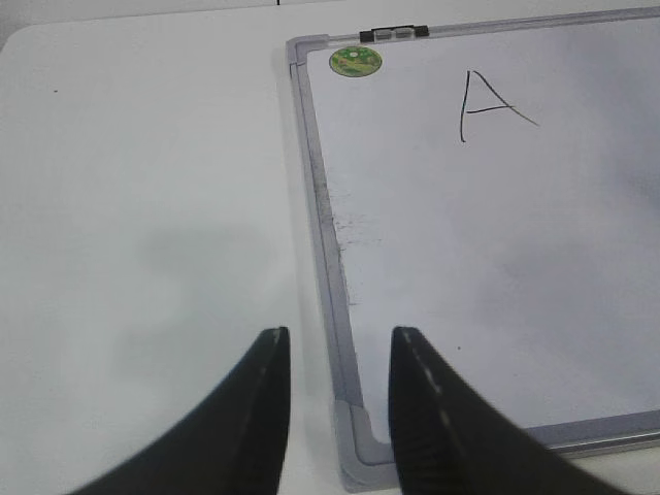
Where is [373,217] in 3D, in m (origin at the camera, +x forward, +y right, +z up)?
(0.400, 0.035, 0.011)

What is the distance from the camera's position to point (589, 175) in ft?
1.376

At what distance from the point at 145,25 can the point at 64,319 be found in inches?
15.79

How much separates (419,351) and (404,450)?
1.9 cm

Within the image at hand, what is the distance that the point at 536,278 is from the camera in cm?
35.7

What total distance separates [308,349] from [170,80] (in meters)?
0.348

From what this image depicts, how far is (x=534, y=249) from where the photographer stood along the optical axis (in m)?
0.374

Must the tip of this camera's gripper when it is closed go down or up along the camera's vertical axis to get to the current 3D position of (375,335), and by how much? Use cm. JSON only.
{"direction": "down", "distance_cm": 3.4}

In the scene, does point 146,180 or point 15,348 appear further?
point 146,180

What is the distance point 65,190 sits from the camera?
439 mm

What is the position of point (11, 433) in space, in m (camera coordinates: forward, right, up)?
(0.307, -0.192, -0.122)

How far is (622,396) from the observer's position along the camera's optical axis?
0.993 ft

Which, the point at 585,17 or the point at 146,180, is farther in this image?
the point at 585,17

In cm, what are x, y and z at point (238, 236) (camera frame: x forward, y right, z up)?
(39.9, -7.2, -0.5)

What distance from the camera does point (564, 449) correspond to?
284mm

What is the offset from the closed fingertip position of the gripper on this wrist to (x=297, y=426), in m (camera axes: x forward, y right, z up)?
(0.182, -0.022, -0.081)

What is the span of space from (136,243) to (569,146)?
0.371 metres

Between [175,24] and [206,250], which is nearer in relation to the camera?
[206,250]

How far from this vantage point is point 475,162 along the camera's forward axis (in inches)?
17.10

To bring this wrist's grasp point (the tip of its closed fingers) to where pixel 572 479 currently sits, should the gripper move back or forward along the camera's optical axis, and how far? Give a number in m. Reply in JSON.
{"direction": "back", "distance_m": 0.056}

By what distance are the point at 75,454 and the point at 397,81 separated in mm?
413

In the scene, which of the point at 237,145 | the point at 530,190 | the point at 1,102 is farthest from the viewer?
the point at 1,102

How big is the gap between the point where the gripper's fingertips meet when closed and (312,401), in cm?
20.4

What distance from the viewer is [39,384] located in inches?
12.87

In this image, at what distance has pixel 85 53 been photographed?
0.577m

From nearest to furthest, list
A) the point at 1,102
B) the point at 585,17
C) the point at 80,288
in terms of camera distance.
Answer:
the point at 80,288 → the point at 1,102 → the point at 585,17

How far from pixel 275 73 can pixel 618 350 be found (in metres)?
0.405
